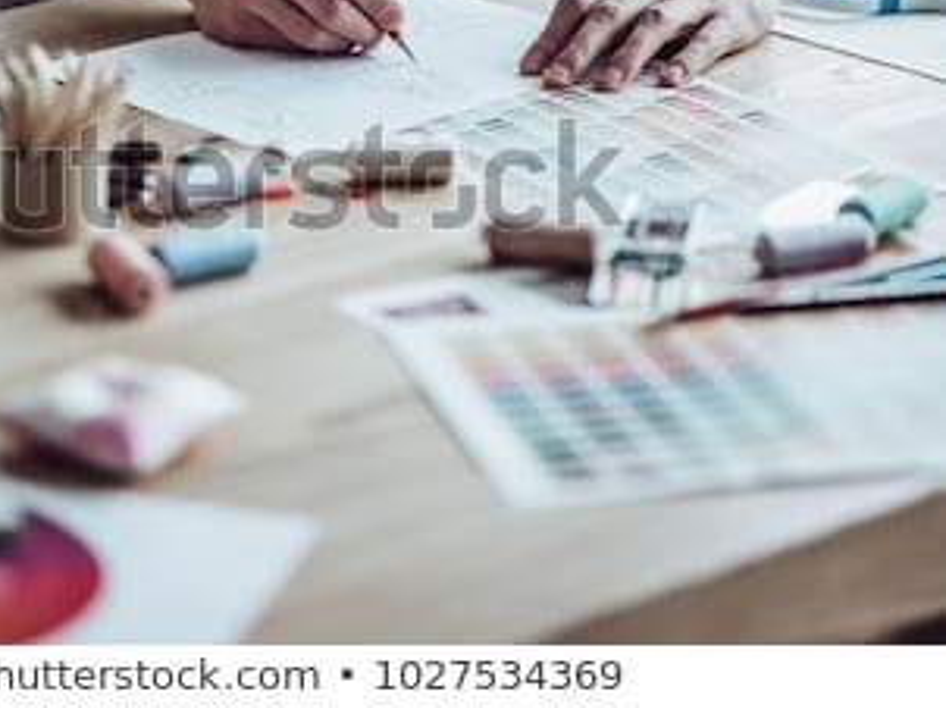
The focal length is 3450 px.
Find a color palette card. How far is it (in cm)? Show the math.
Pixel: (640, 151)
Edges: (415, 133), (866, 161)
Apparent size = √((866 - 415)² + (161 - 133)²) = 452 px
Real size ≈ 20.0 cm
Depth = focal length · real size / apparent size = 3450 · 20.0 / 452 = 152.7 cm
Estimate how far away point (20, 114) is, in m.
1.400
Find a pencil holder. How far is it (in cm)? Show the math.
Pixel: (42, 192)
Edges: (29, 148), (54, 239)
Apparent size = √((54 - 29)² + (239 - 148)²) = 94 px
Real size ≈ 3.8 cm
Depth = focal length · real size / apparent size = 3450 · 3.8 / 94 = 139.5 cm
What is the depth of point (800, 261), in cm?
138.6
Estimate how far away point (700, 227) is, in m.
1.435
